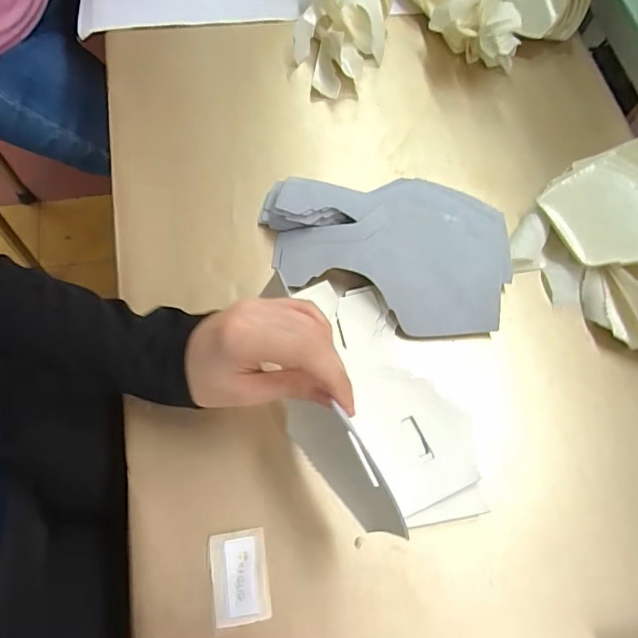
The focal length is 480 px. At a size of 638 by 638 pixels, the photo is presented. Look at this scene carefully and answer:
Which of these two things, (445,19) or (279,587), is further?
(445,19)

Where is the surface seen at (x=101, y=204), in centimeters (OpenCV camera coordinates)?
(-54.3, -28.5, 118.7)

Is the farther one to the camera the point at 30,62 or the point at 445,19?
the point at 30,62

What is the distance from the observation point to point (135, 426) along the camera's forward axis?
34.9 cm

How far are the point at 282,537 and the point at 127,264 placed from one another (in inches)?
10.01

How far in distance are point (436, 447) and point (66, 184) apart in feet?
3.722

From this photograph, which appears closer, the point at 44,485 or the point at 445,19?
the point at 44,485

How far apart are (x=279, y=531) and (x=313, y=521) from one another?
24 mm

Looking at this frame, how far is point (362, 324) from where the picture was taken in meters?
0.387

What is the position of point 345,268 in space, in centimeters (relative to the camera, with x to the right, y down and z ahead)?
(2.1, -4.1, 38.3)

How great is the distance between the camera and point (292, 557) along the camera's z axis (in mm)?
327

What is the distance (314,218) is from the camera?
0.396 metres

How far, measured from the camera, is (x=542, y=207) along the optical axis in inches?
16.22

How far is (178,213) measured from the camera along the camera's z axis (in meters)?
0.422

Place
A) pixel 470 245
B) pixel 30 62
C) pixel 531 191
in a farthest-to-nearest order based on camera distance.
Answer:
pixel 30 62 > pixel 531 191 > pixel 470 245

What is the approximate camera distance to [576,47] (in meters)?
0.525

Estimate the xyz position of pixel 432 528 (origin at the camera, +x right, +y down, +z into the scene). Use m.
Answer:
(0.080, 0.148, 0.335)

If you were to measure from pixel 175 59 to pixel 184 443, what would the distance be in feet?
1.260

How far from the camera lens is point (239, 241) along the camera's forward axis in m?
0.416

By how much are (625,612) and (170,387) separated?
347 mm

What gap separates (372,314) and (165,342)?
0.556ft

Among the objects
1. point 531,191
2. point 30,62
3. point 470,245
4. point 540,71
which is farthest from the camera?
point 30,62

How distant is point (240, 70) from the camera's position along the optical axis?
486 millimetres
